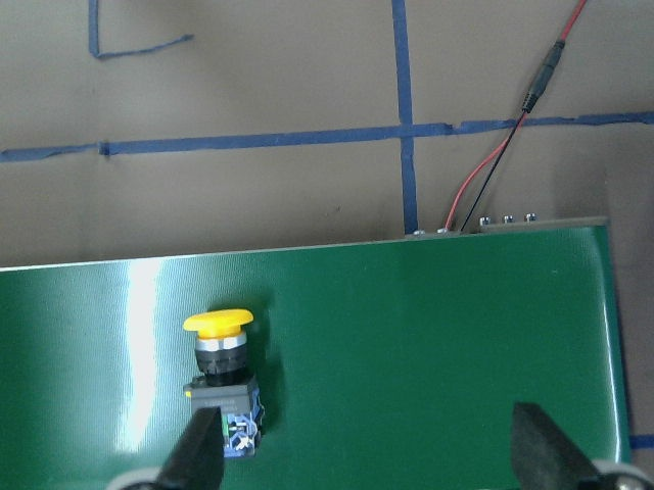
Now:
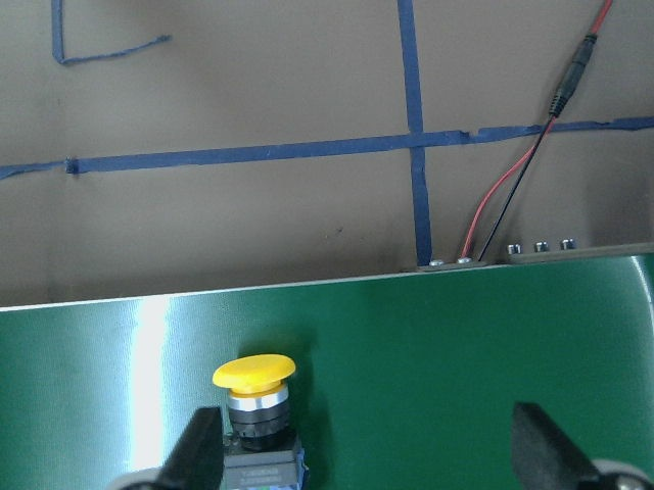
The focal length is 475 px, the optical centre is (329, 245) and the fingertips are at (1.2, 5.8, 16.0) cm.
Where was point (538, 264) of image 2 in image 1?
[504, 232]
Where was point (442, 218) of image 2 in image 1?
[428, 200]
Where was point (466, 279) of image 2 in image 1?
[441, 246]
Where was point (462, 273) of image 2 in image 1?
[438, 240]
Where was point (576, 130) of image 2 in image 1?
[545, 124]
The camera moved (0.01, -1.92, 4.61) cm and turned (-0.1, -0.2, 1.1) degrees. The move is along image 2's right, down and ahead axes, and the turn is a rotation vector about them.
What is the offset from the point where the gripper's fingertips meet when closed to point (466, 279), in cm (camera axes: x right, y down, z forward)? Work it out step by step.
Same point in image 1: (441, 246)
Lens distortion: small
Without the rotation = (441, 246) rotated by (0.1, 0.2, -1.1) degrees = (443, 243)
Disparity in y = 243 - 279 = -36 px
Pixels from centre = 243 - 245 = -2 px
Depth = (focal length * move down - pixels from centre * move ahead) / disparity = (475 * (-1.92) - (-2) * 4.61) / (-36) = (-912 - (-9.22)) / (-36) = -902.78 / (-36) = 25.1 cm
Right of the camera = (x - centre x) * depth / focal length = (466 - 329) * 25.1 / 475 = 7.2 cm
Down from the camera = (y - centre y) * depth / focal length = (279 - 245) * 25.1 / 475 = 1.8 cm
From the fingertips = (right, down, depth) - fingertips = (7.2, 1.8, 25.1) - (1.2, 5.8, 16.0) = (6.0, -4.0, 9.1) cm
Between the fingers? no
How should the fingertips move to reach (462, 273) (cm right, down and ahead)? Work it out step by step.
Same point in image 1: (438, 240)
Lens distortion: small
Without the rotation = (438, 240) rotated by (0.1, 0.2, -1.1) degrees = (440, 237)
Disparity in y = 237 - 273 = -36 px
Pixels from centre = 237 - 245 = -8 px
Depth = (focal length * move down - pixels from centre * move ahead) / disparity = (475 * (-1.92) - (-8) * 4.61) / (-36) = (-912 - (-36.88)) / (-36) = -875.12 / (-36) = 24.3 cm
Right of the camera = (x - centre x) * depth / focal length = (462 - 329) * 24.3 / 475 = 6.8 cm
Down from the camera = (y - centre y) * depth / focal length = (273 - 245) * 24.3 / 475 = 1.4 cm
From the fingertips = (right, down, depth) - fingertips = (6.8, 1.4, 24.3) - (1.2, 5.8, 16.0) = (5.6, -4.4, 8.3) cm
Between the fingers? no
